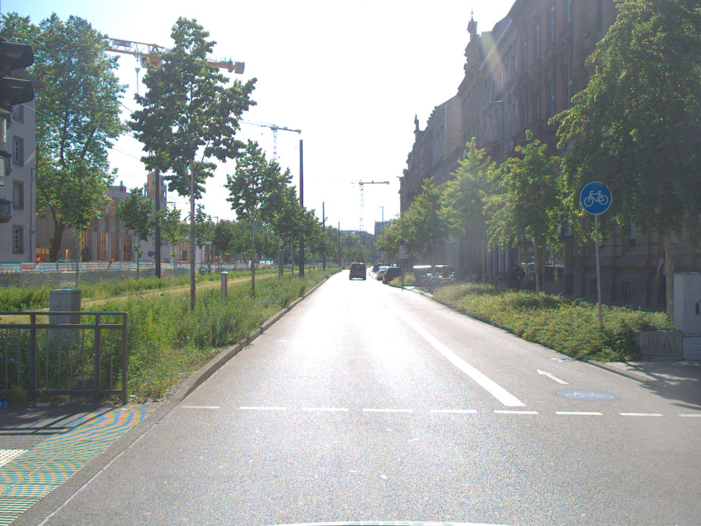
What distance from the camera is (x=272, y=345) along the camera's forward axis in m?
13.9

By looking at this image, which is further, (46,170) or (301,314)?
(46,170)

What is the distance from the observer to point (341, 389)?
9024 millimetres

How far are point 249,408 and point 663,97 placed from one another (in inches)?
388

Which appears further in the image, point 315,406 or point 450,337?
point 450,337

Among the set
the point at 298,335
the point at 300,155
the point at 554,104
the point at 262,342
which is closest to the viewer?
the point at 262,342

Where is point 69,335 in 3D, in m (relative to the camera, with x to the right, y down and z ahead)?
(-3.80, 0.94, 9.62)

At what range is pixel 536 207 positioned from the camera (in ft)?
77.6

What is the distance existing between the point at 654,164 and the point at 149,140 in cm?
965

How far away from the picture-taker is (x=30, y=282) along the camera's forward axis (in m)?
29.9

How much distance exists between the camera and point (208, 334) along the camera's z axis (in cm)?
1221

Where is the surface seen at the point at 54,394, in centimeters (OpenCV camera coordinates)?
(-320, 135, 769)

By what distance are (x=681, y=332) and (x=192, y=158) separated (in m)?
9.83

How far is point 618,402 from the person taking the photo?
844cm

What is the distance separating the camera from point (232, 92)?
47.4 feet

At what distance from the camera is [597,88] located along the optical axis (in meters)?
14.0

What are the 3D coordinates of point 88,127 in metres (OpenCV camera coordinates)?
(-21.86, -10.73, 59.27)

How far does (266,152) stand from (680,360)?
16.6 metres

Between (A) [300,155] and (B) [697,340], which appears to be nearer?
(B) [697,340]

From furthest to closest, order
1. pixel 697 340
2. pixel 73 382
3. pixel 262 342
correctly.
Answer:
pixel 262 342 > pixel 697 340 > pixel 73 382

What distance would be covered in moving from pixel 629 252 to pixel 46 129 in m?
49.5

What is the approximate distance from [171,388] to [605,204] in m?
8.89

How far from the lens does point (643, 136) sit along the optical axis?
12.7 meters
